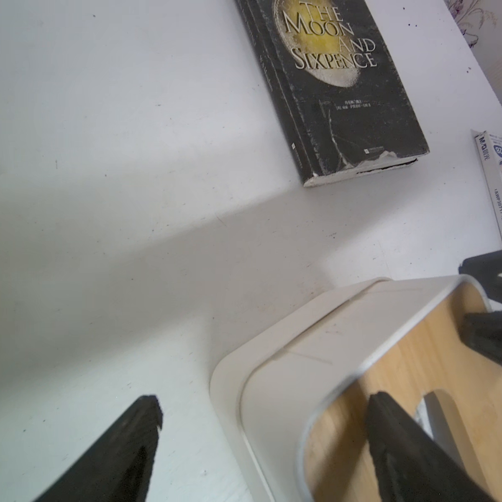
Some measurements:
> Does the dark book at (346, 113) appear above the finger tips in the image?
Yes.
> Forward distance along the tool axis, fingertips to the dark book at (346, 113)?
The remaining forward travel before the fingers are even with the dark book at (346, 113) is 8.6 in.
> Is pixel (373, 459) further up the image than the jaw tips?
No.
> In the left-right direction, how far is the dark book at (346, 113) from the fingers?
Relative to the jaws, the side-to-side position of the dark book at (346, 113) is 2.9 in right.
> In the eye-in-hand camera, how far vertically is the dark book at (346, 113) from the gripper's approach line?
Measured in the wrist cam image, the dark book at (346, 113)'s vertical distance from the end effector's aim line is 2.9 in up.
